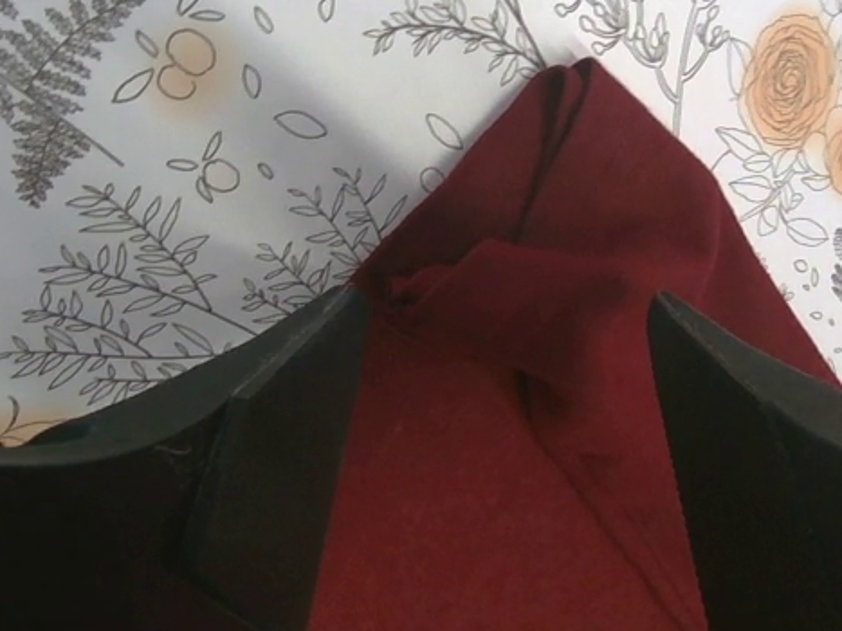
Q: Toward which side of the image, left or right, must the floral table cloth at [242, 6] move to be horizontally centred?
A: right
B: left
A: A: right
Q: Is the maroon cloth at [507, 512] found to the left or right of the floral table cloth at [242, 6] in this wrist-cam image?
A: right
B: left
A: A: right
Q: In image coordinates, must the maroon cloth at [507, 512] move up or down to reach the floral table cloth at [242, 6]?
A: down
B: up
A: B: up
